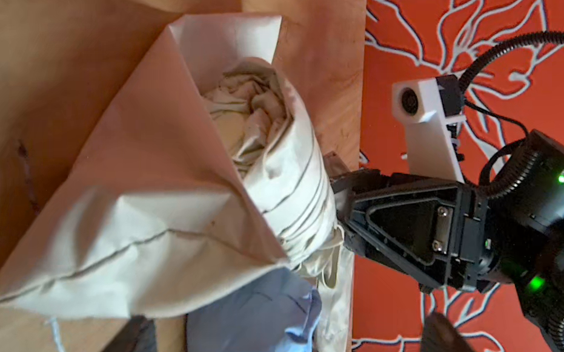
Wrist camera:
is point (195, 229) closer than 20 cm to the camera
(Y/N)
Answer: Y
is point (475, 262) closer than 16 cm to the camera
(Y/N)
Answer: N
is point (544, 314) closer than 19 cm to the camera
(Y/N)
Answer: N
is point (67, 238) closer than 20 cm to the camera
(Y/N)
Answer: Y
